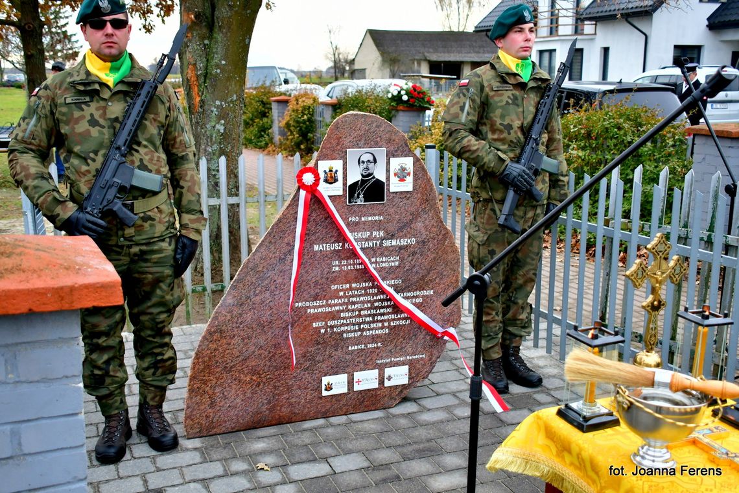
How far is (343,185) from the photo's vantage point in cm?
414

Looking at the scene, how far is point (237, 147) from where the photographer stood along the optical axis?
7.30 metres

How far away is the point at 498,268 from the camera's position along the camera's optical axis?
454 centimetres

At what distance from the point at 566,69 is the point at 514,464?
8.93 ft

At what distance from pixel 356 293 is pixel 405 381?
2.11 ft

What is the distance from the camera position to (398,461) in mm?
3783

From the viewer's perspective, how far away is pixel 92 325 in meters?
3.69

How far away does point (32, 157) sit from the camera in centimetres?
366

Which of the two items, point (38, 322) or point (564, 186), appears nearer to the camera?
point (38, 322)

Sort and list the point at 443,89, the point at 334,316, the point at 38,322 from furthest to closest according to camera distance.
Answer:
the point at 443,89 > the point at 334,316 > the point at 38,322

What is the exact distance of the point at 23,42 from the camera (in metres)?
14.3

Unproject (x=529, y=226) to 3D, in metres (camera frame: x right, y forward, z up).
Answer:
(0.99, 4.60, 0.12)

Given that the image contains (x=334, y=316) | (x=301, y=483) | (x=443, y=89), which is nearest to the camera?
(x=301, y=483)

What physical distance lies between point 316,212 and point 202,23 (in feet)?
12.0

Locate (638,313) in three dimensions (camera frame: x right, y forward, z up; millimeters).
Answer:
(2351, 6488, -586)

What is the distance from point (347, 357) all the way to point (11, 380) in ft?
8.01

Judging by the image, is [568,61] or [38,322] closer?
[38,322]

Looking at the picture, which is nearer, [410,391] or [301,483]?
[301,483]

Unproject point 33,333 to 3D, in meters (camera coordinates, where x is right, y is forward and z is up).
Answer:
(-0.92, 2.03, -0.24)

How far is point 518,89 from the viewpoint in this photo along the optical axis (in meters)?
4.48

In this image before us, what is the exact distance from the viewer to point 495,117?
4477 millimetres

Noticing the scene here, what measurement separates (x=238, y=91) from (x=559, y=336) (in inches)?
151

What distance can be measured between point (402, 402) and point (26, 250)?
9.18 ft
